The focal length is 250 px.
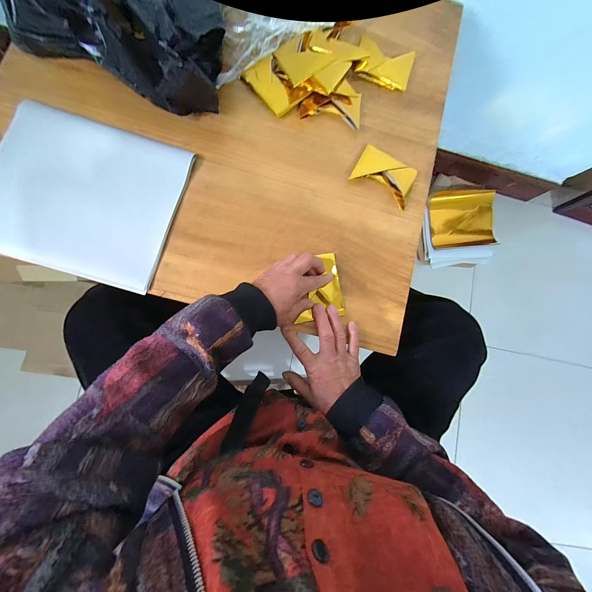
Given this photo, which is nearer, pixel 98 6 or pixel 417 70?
pixel 98 6

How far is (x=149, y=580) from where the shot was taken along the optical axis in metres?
0.140

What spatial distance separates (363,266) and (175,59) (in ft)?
1.147

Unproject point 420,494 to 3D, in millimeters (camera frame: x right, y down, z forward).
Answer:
(111, 177, 226)

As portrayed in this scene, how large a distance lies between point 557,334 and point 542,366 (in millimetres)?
166

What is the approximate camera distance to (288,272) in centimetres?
33.7

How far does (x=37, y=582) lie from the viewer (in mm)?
133

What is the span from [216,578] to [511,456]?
1756 mm

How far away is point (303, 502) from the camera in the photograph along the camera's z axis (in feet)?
0.618

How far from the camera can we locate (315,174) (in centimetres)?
40.6

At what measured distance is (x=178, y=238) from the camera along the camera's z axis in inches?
14.38

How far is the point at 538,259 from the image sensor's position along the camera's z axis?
105.8cm

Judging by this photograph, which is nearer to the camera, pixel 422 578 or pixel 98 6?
pixel 422 578

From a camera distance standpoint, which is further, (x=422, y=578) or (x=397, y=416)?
(x=397, y=416)

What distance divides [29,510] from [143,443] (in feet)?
0.234

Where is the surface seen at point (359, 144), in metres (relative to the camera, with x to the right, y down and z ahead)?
(0.103, -0.246, 0.413)

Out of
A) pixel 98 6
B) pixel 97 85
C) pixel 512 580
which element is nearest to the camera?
pixel 512 580

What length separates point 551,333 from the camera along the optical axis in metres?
1.029

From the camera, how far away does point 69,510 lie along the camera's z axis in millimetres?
160

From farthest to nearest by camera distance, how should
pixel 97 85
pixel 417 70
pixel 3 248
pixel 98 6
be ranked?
pixel 417 70, pixel 97 85, pixel 3 248, pixel 98 6

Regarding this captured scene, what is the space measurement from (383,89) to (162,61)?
34.0 cm

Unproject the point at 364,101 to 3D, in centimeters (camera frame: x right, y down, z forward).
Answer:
(11.5, -32.6, 42.6)

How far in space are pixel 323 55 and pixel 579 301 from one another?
1.239 m
